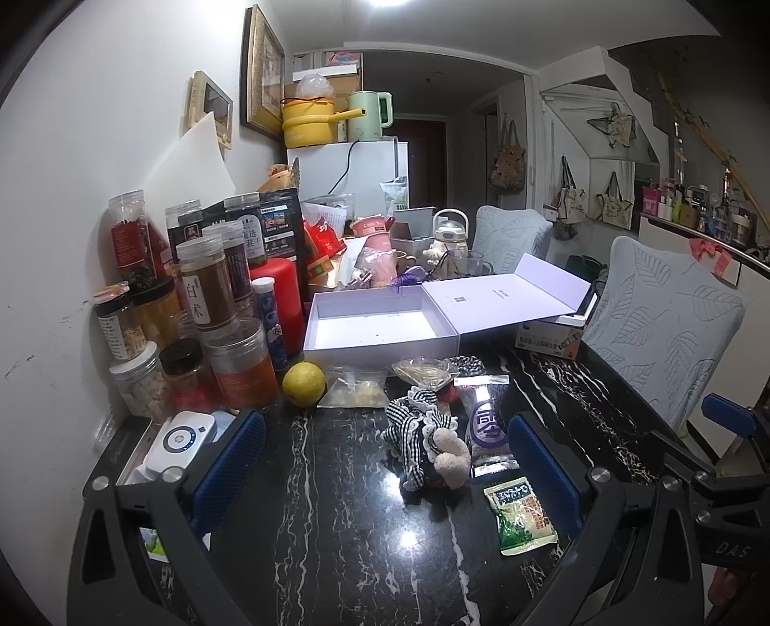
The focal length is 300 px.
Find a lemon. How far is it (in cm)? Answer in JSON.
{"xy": [303, 384], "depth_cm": 34.9}
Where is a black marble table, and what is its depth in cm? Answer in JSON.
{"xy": [337, 520], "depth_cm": 22.8}
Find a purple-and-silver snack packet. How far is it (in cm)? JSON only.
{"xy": [486, 429], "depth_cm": 27.6}
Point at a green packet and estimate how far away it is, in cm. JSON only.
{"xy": [522, 515], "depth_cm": 20.6}
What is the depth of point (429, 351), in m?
0.419
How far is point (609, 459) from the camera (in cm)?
24.8
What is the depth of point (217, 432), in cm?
28.3
